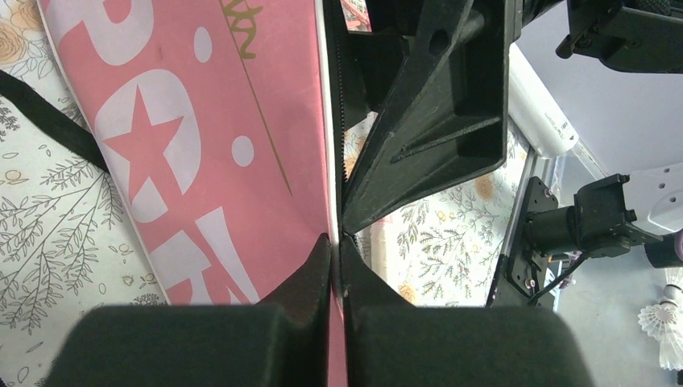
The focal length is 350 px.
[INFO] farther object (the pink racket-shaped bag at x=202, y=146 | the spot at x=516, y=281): the spot at x=516, y=281
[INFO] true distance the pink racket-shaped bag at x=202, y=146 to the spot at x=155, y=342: 176 mm
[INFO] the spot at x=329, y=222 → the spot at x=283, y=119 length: 51 mm
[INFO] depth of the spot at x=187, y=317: 33 mm
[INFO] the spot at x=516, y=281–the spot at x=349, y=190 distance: 419 mm
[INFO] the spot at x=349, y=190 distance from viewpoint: 138 mm
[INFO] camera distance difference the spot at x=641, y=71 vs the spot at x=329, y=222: 54 mm
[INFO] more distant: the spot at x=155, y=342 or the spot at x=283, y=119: the spot at x=283, y=119
